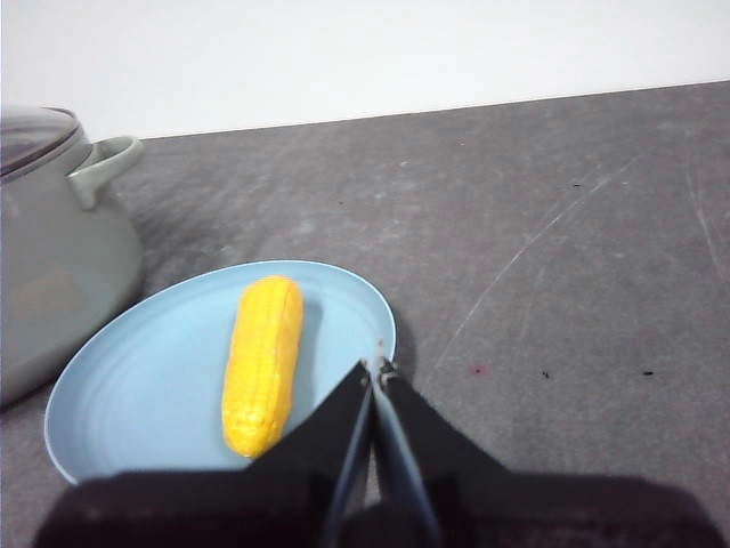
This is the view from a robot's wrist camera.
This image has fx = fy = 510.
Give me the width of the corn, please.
4 cm
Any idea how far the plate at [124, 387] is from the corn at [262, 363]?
11 cm
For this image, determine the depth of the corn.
28 cm
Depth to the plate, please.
32 cm
